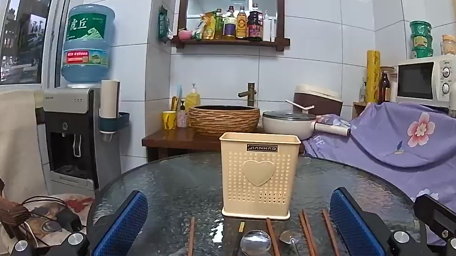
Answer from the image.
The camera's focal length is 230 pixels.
Input: Give me the width of the cream perforated plastic utensil holder, please. Measure in meters. Number only.
Output: 0.132
Input: i need the depth for the cream perforated plastic utensil holder
Measure in meters. Number only.
Output: 0.398
Input: So how far away from us is the brown wooden chopstick at (191,229) in this picture (meters)? Number only.
Output: 0.365
